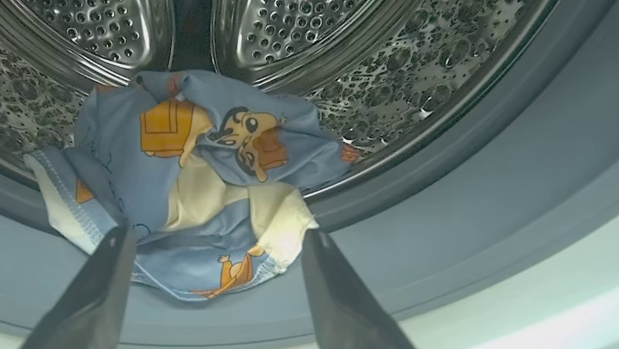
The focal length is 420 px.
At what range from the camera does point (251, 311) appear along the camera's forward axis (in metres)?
0.218

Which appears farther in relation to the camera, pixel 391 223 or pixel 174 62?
pixel 174 62

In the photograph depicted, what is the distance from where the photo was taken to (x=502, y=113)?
20.6 cm

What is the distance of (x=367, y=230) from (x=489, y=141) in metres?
0.073

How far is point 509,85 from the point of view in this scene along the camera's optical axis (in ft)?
0.681

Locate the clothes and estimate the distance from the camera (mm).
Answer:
(197, 177), 225 mm

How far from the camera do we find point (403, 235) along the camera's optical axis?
0.721 feet

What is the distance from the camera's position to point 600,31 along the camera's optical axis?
17.1 centimetres

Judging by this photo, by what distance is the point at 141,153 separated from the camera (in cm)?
20.6

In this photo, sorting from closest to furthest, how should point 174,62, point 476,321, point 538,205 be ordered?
1. point 538,205
2. point 476,321
3. point 174,62

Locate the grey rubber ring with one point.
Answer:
(455, 237)

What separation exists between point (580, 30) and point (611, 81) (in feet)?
0.093

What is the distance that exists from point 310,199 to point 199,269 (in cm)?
8.1

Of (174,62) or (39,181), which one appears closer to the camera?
(39,181)

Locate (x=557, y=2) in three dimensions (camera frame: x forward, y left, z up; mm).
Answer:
(191, -99, 70)

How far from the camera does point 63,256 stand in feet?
0.678

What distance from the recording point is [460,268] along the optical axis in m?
0.195

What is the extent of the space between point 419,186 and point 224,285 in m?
0.113

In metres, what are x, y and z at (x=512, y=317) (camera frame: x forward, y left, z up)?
(0.245, -0.107, -0.078)
